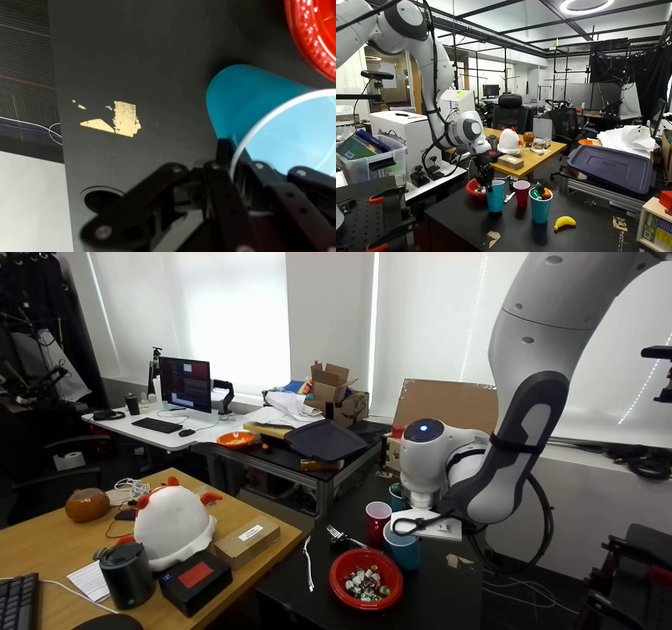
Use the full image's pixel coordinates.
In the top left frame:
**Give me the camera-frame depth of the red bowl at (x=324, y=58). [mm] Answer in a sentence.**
I'd estimate 173 millimeters.

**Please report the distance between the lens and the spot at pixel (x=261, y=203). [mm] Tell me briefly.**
Looks like 109 millimeters.

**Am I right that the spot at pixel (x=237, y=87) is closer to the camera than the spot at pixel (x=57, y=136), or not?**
Yes

